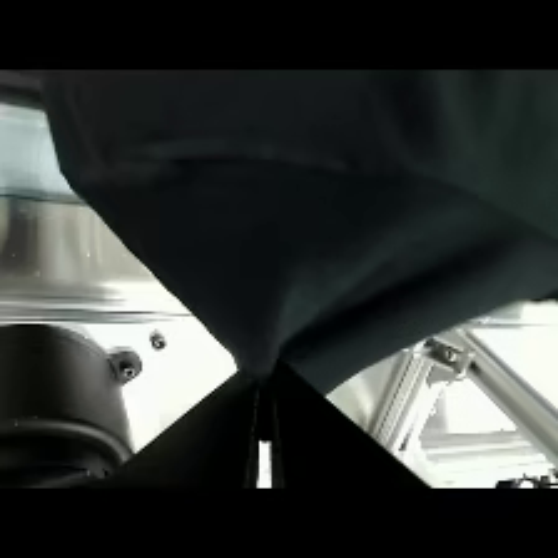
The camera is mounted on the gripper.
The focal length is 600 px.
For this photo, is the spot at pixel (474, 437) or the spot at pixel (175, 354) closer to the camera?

spot at pixel (175, 354)

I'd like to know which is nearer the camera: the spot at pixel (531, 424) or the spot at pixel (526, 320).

spot at pixel (531, 424)

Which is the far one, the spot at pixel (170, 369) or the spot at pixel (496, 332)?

spot at pixel (496, 332)

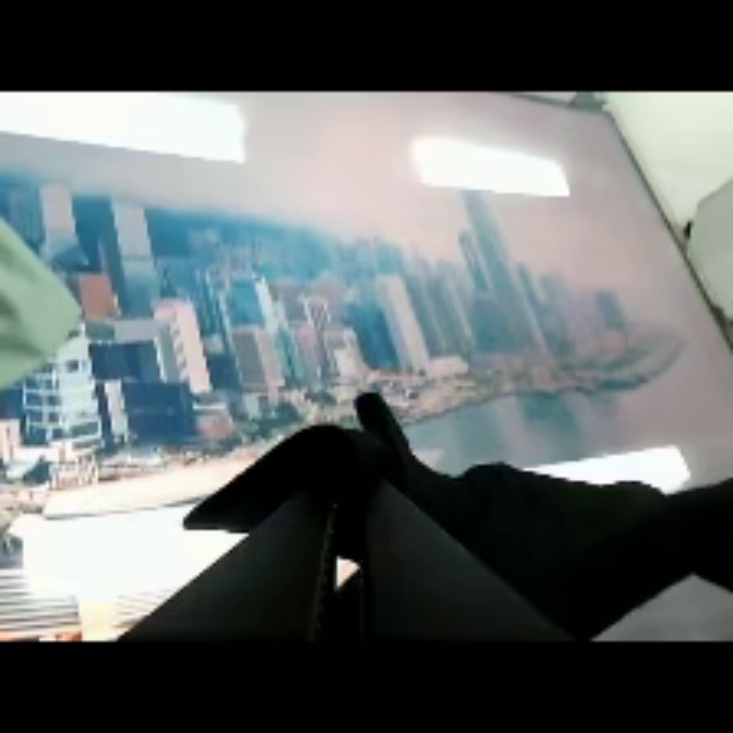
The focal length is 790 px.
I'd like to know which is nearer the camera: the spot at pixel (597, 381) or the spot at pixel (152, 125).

spot at pixel (152, 125)

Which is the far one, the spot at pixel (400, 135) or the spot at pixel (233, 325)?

spot at pixel (400, 135)

